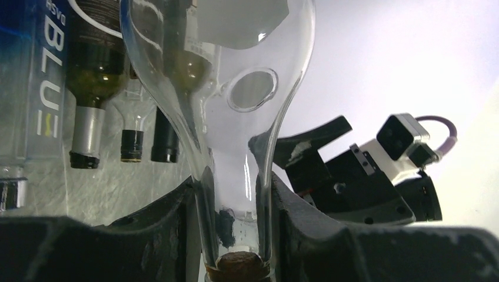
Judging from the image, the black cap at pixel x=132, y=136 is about 1.8 inches long.
